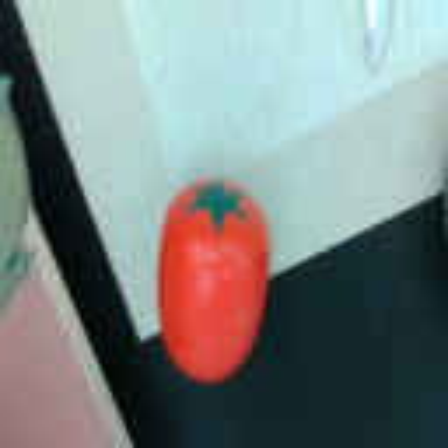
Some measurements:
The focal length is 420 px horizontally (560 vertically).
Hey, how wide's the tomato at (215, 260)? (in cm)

4cm.

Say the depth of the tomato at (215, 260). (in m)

0.16m.

